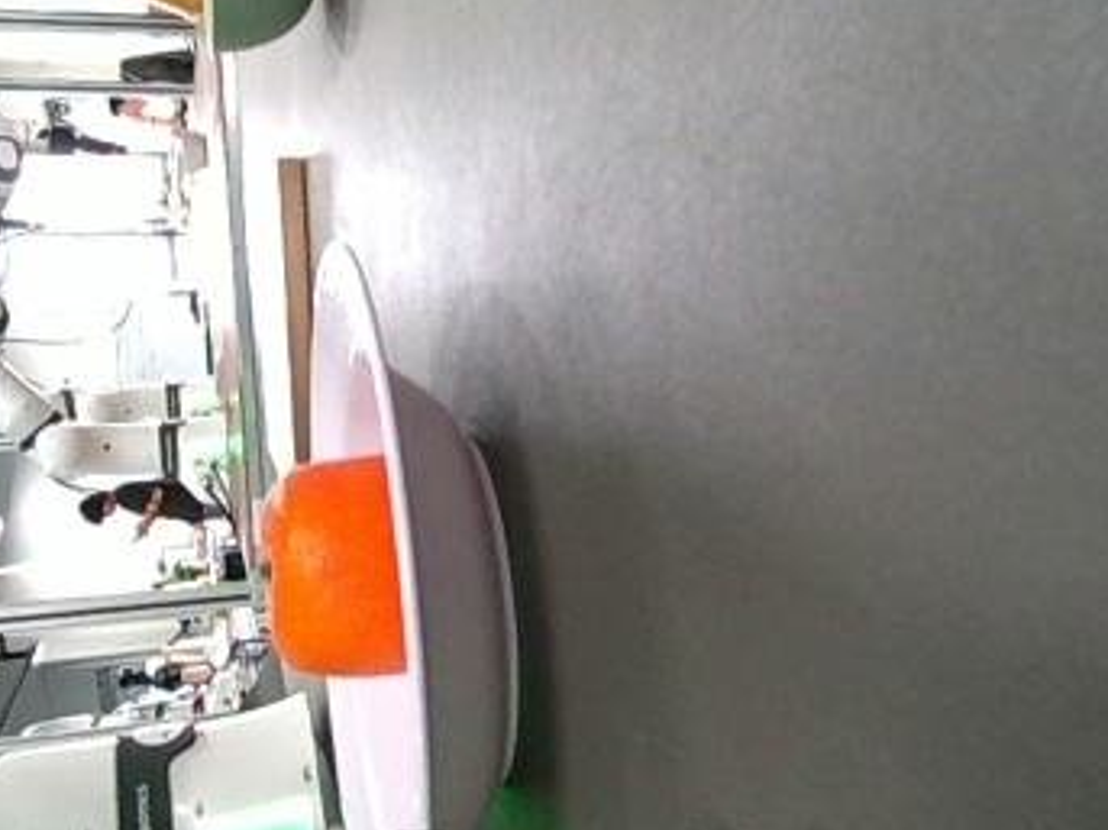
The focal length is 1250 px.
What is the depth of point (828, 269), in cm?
15.6
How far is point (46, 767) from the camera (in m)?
0.89
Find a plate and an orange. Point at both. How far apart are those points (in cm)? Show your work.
Plate: at (437, 550), depth ~ 29.0 cm
Orange: at (340, 570), depth ~ 33.0 cm
Gap in the image plane ~ 3.2 cm
Depth gap = 33.0 - 29.0 = 4.0 cm
Distance = sqrt(gap in the image plane**2 + depth gap**2) = sqrt(3.2**2 + 4.0**2) = 5.1 cm
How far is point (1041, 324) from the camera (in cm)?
11.8
